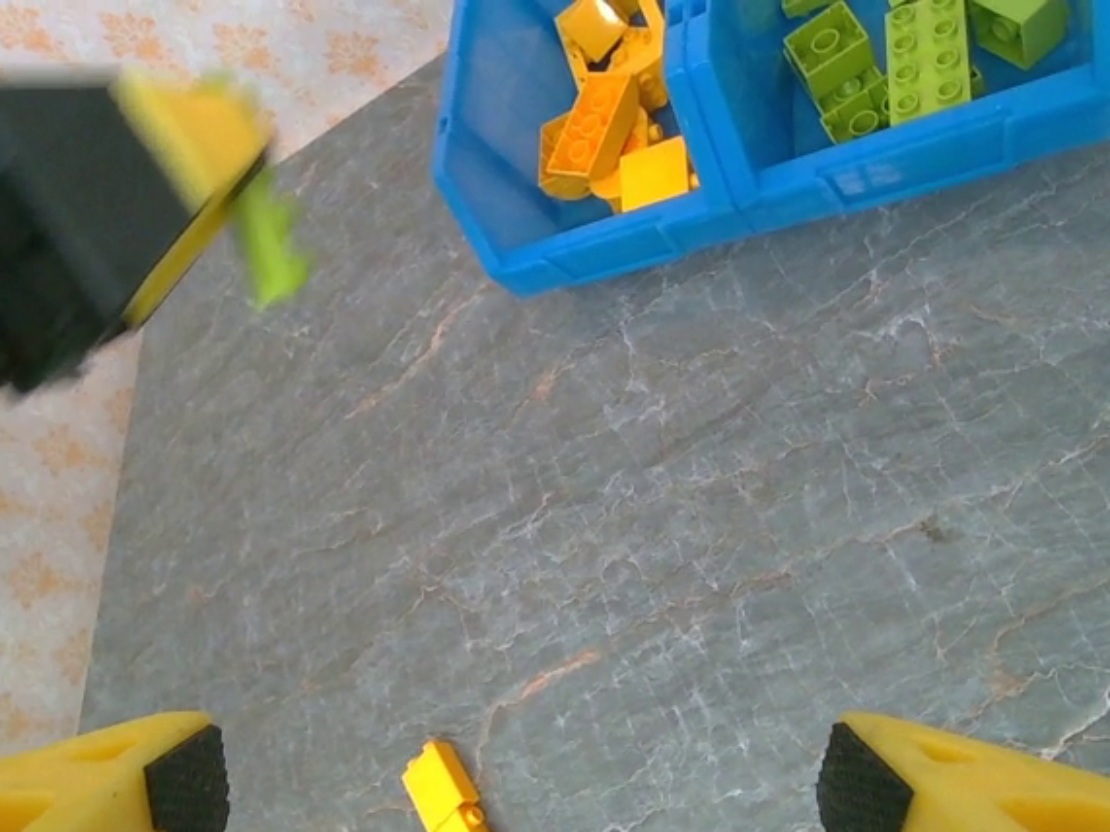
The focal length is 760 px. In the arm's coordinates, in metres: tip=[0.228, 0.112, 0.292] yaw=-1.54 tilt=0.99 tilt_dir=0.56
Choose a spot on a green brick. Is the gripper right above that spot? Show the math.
Green brick: pixel (928, 47)
Spot straight below the gripper: (948, 738)
Gap right in the image ~ 0.053 m (measured parallel to the ground, though from here the point appears left of the landing spot)
Gap up in the image ~ 0.290 m
Image right, in the arm's axes = (cos(yaw), sin(yaw)) = (cos(-1.54), sin(-1.54)) = (0.031, -1.000)
Image up, in the arm's axes = (-sin(yaw), cos(yaw)) = (1.000, 0.031)
Move = gap right * image right + gap up * image up = 0.053 * (0.031, -1.000) + 0.290 * (1.000, 0.031) = (0.292, -0.044) m
New position = tip + move = (0.228, 0.112) + (0.292, -0.044) = (0.520, 0.068) m
Distance to move = sqrt(0.292**2 + (-0.044)**2) = 0.295 m
Lined up (within 0.02 m)? 0.295 >= 0.02, so no
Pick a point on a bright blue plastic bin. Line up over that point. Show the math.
Bright blue plastic bin: pixel (768, 166)
Spot straight below the gripper: (948, 738)
Gap right in the image ~ -0.023 m
Gap up in the image ~ 0.263 m
Image right, in the arm's axes = (cos(yaw), sin(yaw)) = (cos(-1.54), sin(-1.54)) = (0.031, -1.000)
Image up, in the arm's axes = (-sin(yaw), cos(yaw)) = (1.000, 0.031)
Move = gap right * image right + gap up * image up = -0.023 * (0.031, -1.000) + 0.263 * (1.000, 0.031) = (0.262, 0.031) m
New position = tip + move = (0.228, 0.112) + (0.262, 0.031) = (0.490, 0.143) m
Distance to move = sqrt(0.262**2 + 0.031**2) = 0.264 m
Lined up before the move (within 0.02 m)? 0.264 >= 0.02, so no
